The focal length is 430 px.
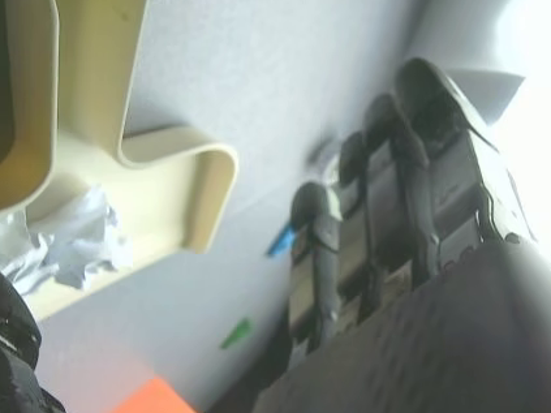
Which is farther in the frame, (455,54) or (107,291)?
(455,54)

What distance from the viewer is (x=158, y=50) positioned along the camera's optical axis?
17.5cm

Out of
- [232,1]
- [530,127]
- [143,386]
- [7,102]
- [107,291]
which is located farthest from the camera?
[143,386]

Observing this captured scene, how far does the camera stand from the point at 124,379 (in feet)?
1.191

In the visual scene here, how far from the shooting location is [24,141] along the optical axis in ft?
0.502

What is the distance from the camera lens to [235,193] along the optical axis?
0.986 feet

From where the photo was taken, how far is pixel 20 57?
135 millimetres

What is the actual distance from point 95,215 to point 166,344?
0.758ft

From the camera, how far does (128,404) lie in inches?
15.62

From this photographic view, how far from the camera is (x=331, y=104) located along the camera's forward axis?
32.3 centimetres

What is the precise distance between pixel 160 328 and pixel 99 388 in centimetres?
6.0

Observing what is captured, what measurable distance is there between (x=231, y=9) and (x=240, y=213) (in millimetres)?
161

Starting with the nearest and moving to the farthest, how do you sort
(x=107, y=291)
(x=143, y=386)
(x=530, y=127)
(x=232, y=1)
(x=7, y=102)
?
(x=7, y=102) < (x=232, y=1) < (x=107, y=291) < (x=530, y=127) < (x=143, y=386)

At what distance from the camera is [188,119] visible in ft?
0.703

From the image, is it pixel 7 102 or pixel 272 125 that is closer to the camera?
pixel 7 102

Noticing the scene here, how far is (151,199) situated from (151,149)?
0.162 feet

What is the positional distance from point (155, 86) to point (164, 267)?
0.137m

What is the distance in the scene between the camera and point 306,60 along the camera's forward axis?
0.257 meters

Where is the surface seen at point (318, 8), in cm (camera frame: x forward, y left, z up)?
(23.4, -2.3, 10.2)

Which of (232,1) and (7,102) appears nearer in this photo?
(7,102)

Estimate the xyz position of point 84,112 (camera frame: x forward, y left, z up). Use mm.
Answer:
(162, 63, 31)

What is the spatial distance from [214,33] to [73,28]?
2.42 inches

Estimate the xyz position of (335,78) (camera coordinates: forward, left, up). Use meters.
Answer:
(0.299, -0.041, 0.086)
